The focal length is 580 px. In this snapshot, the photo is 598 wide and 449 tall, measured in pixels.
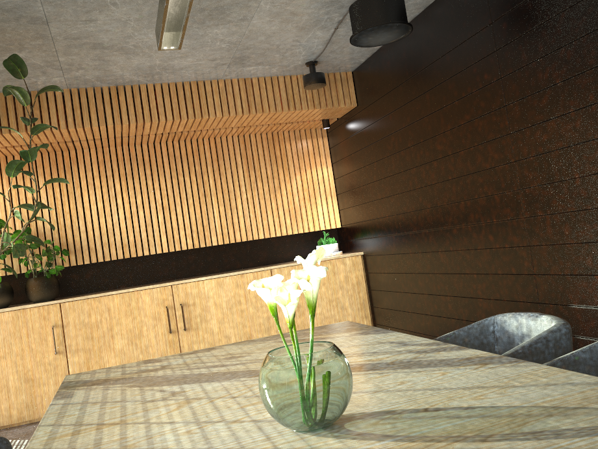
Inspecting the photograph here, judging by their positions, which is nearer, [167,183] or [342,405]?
[342,405]

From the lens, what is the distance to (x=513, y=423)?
1570 millimetres

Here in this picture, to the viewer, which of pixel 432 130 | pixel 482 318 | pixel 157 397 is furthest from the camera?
pixel 432 130

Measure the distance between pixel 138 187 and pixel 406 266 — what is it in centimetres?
349

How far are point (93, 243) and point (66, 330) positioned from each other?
3.89 ft

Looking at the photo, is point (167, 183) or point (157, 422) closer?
point (157, 422)

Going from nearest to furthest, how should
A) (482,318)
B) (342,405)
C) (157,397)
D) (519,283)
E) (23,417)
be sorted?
(342,405)
(157,397)
(519,283)
(482,318)
(23,417)

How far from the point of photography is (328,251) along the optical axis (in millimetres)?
7720

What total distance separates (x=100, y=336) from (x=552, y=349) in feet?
16.8

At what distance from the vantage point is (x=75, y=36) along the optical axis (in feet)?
15.7

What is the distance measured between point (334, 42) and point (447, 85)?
1.36 m

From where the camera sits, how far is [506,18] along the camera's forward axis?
14.3ft

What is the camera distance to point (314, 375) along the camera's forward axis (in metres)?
1.67

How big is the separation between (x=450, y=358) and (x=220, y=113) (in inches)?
187

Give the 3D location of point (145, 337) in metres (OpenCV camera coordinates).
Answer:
(-1.77, 1.30, 6.63)

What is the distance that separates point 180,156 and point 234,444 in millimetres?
6335

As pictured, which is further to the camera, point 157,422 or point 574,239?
point 574,239

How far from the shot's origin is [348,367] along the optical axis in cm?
177

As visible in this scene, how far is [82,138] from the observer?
21.5 feet

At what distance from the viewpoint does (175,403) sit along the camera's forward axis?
234 cm

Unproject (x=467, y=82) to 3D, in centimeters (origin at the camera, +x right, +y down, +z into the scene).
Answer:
(143, -121, 491)

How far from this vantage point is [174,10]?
3.20m

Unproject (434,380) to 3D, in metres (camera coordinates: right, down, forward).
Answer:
(0.49, 0.57, 2.12)
